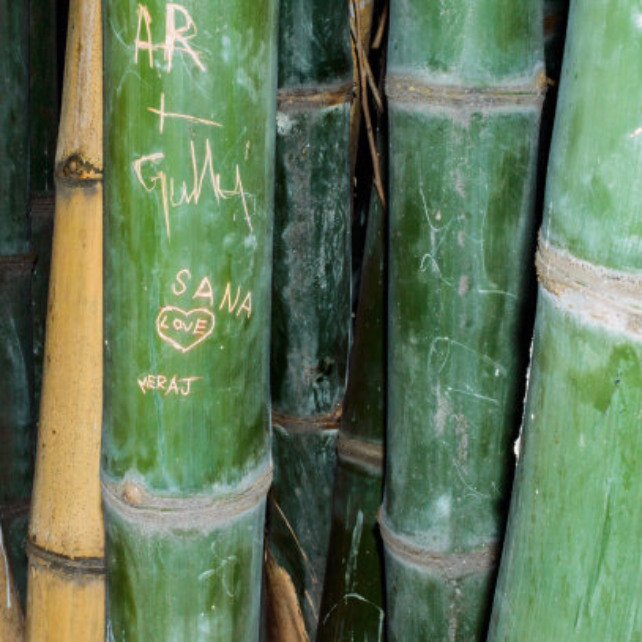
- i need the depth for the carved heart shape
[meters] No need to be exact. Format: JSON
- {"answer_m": 1.3}
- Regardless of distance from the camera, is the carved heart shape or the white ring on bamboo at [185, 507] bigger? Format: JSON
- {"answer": "white ring on bamboo"}
